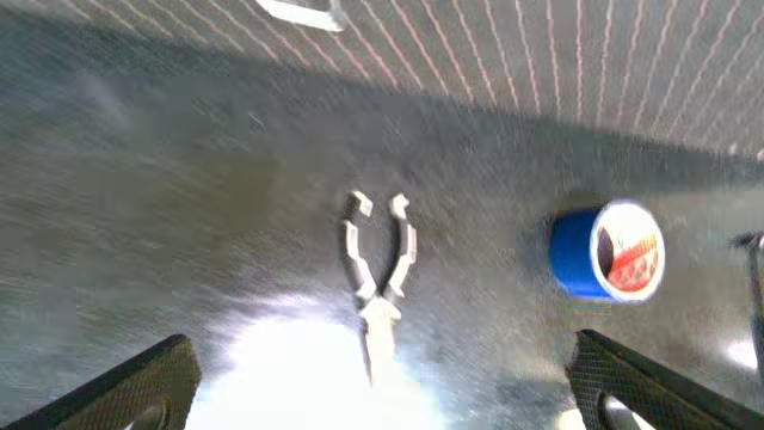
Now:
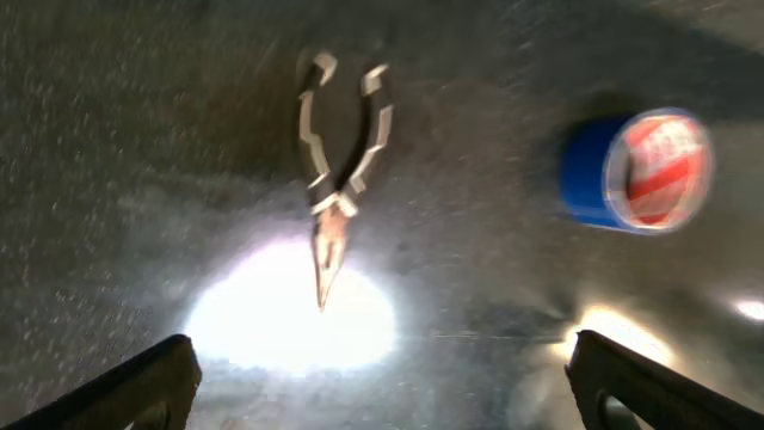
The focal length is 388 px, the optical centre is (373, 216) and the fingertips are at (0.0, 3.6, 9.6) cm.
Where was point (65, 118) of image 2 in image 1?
[164, 263]
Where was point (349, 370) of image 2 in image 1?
out of view
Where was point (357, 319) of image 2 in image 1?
[406, 407]
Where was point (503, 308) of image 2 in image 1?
[528, 381]
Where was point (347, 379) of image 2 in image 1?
out of view
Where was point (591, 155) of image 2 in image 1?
[573, 241]
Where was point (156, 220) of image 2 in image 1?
[235, 337]
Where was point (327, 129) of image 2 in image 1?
[367, 246]
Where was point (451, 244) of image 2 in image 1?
[476, 328]
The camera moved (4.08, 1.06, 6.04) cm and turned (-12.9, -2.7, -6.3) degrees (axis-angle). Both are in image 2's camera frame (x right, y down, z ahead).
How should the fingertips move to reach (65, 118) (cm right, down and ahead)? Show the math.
Same point in image 1: (164, 263)
Lens distortion: small
Without the rotation = (164, 263) rotated by (12.9, 2.7, 6.3) degrees = (187, 153)
Shift in x = 187 - 65 = 122 px
Pixels from centre = 187 - 373 = -186 px
Depth = (focal length · move right - pixels from centre · move ahead) / shift = (388 · 4.08 - (-186) · 6.04) / 122 = (1583.04 - (-1123.44)) / 122 = 2706.48 / 122 = 22.2 cm
Right of the camera ≈ -17.9 cm
Down from the camera ≈ -5.6 cm
From the fingertips = (right, down, depth) - fingertips = (-17.9, -5.6, 22.2) - (0.0, 3.6, 9.6) = (-17.9, -9.2, 12.6) cm
Is that point where the fingertips would close? no
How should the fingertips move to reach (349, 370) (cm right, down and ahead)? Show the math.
Same point in image 1: out of view, so can't triangulate
Depth ≈ 28.0 cm
Right of the camera = (x - centre x) · depth / focal length = (349 - 373) · 28.0 / 388 = -1.7 cm
Down from the camera = (y - centre y) · depth / focal length = (370 - 216) · 28.0 / 388 = 11.1 cm
From the fingertips = (right, down, depth) - fingertips = (-1.7, 11.1, 28.0) - (0.0, 3.6, 9.6) = (-1.7, 7.5, 18.4) cm
Is that point where the fingertips would close? no
